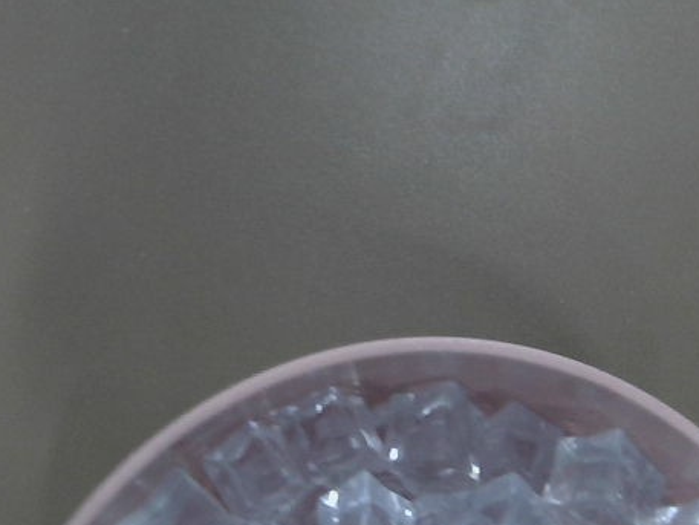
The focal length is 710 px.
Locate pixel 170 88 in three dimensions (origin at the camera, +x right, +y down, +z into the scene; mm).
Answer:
(-67, -65, 264)

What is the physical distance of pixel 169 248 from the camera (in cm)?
25.5

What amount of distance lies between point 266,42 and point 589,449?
183 millimetres

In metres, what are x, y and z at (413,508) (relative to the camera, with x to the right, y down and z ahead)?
(0.018, 0.069, 0.197)

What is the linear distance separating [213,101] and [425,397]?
13.8 cm

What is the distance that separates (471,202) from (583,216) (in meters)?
0.043

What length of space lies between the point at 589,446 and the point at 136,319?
0.155 metres

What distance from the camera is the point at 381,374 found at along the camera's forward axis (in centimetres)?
18.9

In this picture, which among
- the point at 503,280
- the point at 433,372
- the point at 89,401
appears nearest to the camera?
the point at 433,372

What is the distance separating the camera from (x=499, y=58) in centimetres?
28.2

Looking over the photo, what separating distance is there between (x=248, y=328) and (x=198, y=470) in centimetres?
7.7

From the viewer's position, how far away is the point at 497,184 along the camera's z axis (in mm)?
275

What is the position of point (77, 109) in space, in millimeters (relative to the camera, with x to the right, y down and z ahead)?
(-101, -57, 259)

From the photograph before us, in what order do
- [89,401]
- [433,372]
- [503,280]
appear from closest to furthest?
1. [433,372]
2. [89,401]
3. [503,280]

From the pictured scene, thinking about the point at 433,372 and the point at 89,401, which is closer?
the point at 433,372

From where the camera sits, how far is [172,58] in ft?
0.873

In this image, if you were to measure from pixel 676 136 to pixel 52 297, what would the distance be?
24.5 centimetres

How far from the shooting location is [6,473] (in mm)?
236

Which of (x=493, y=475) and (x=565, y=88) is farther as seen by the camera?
(x=565, y=88)

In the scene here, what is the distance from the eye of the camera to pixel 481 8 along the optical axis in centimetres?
28.5

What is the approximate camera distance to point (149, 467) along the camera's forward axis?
0.158m

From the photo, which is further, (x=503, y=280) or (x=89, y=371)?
(x=503, y=280)

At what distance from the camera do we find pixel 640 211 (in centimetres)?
28.0
